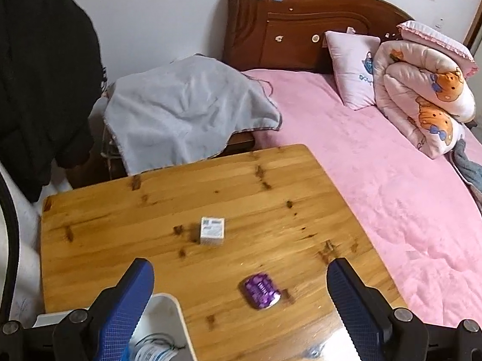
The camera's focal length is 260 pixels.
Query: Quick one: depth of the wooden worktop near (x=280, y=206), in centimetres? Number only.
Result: 50
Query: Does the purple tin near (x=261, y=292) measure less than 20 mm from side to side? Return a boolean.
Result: false
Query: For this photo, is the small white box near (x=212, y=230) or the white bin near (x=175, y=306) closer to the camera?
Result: white bin
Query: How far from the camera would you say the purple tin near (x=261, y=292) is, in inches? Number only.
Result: 15
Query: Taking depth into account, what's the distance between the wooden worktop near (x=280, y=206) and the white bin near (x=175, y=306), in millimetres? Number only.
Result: 285
